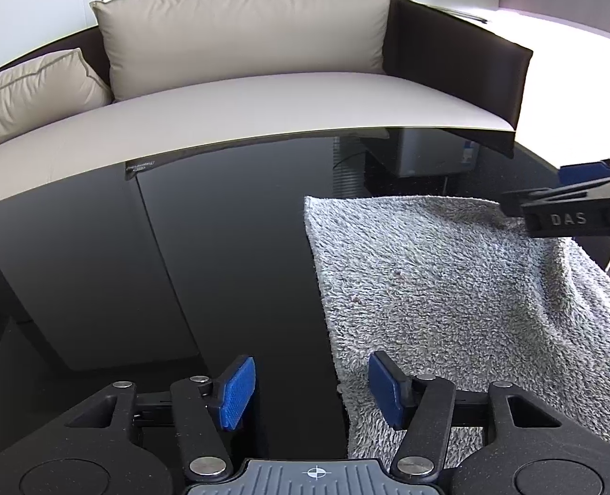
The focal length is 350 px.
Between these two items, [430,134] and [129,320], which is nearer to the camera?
[129,320]

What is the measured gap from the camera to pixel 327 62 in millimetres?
1033

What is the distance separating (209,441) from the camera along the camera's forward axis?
67mm

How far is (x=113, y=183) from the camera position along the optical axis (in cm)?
35.9

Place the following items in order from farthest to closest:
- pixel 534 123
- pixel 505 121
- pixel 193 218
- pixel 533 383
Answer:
pixel 534 123 > pixel 505 121 > pixel 193 218 > pixel 533 383

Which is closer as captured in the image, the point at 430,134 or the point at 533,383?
the point at 533,383

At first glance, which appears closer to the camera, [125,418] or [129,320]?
[125,418]

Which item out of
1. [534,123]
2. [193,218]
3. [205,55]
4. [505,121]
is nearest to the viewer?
[193,218]

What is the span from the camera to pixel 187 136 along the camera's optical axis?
0.573 meters

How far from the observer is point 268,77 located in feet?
3.102

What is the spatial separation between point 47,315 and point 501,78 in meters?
0.964

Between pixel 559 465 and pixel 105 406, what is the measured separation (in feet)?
0.367

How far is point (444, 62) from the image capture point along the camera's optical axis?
0.911 metres

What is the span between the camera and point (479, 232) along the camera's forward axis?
241mm

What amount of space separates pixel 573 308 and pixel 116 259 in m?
0.325

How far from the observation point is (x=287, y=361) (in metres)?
0.175

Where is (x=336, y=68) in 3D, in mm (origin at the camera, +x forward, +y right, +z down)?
(1051, 99, -592)

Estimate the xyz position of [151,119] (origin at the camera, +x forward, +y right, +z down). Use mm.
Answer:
(676, -328, -280)

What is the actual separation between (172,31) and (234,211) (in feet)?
3.008

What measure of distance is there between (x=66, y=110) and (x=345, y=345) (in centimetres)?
113.4

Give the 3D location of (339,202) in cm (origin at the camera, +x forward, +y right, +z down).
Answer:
(28.5, 2.8, -3.6)

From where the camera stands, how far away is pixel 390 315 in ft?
0.613

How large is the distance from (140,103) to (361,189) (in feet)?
2.528
